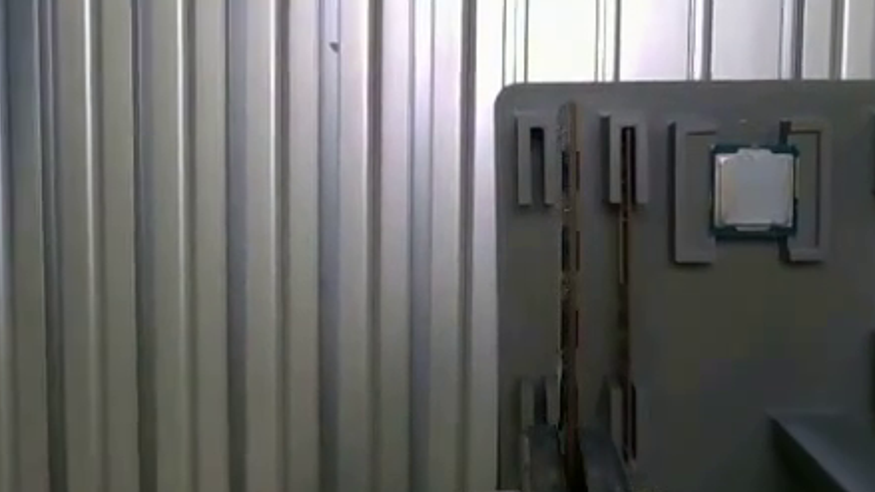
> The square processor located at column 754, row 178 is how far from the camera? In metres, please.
~0.317 m
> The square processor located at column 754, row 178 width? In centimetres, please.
~3.3 cm
